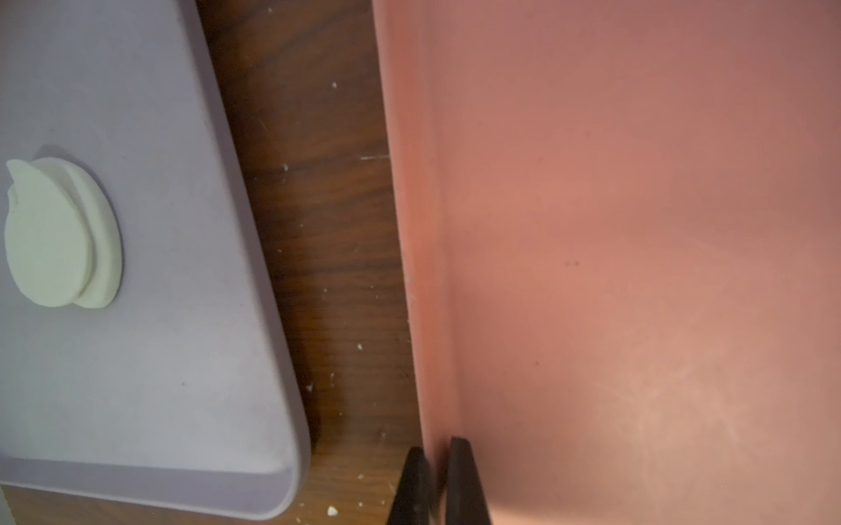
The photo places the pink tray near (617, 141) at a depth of 7.0 centimetres.
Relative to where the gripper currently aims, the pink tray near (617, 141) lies 4.7 centimetres to the right and 8.2 centimetres up.
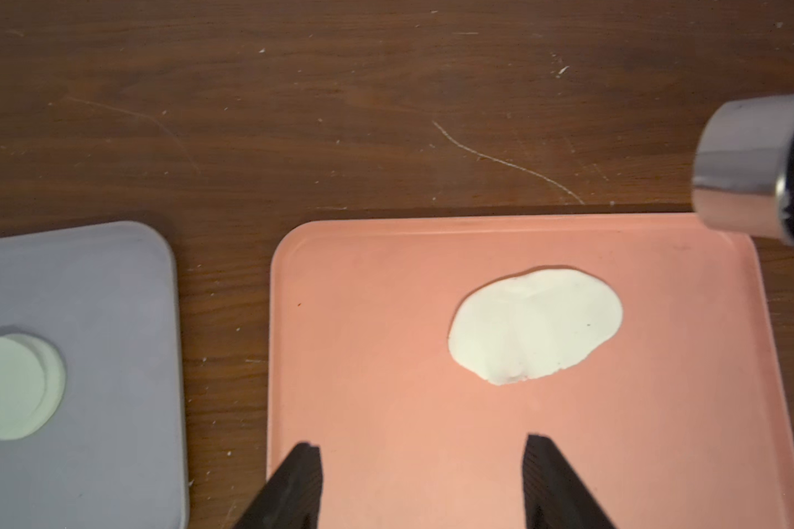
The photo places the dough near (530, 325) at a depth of 28.4 centimetres.
